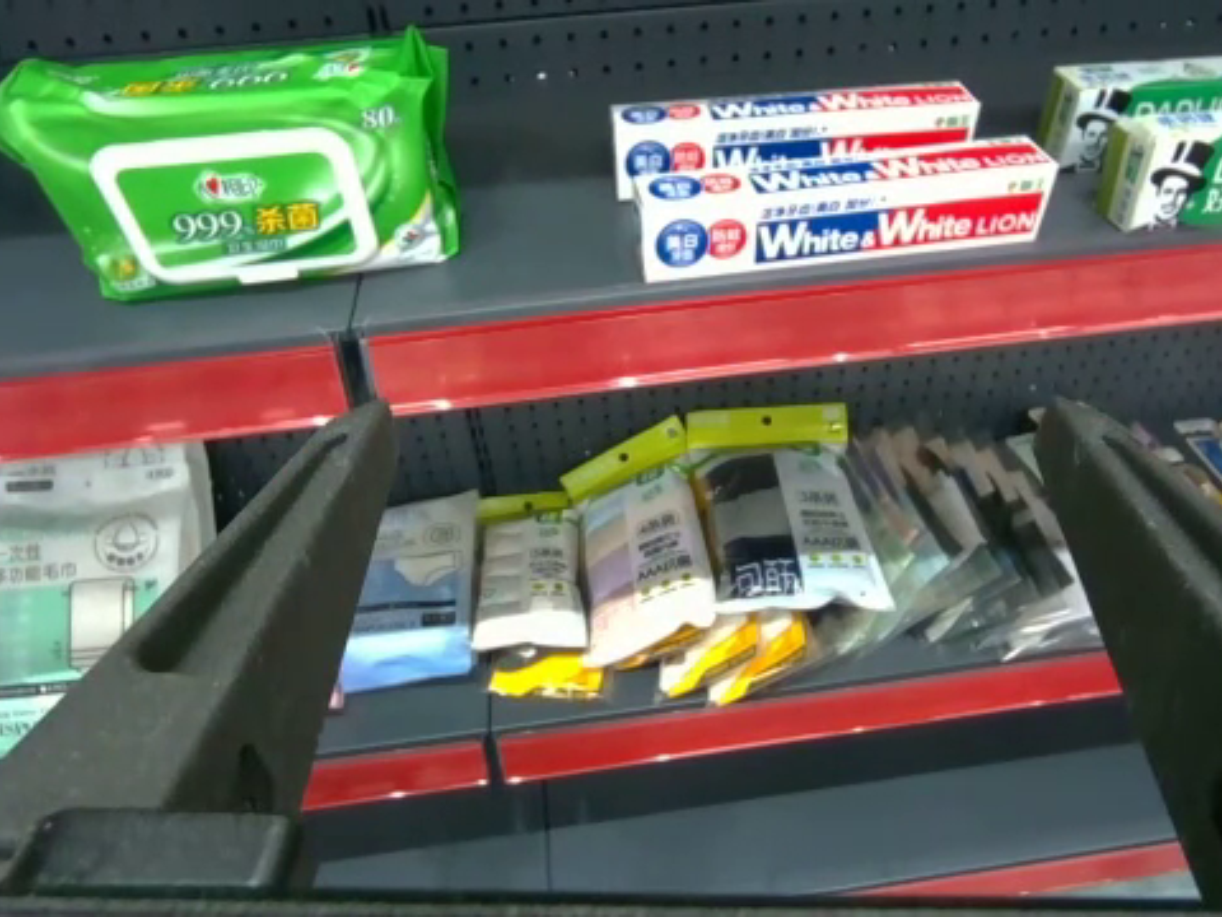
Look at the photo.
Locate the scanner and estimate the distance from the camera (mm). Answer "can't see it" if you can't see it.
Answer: can't see it
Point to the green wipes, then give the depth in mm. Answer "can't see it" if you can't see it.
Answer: <217, 166>, 389 mm
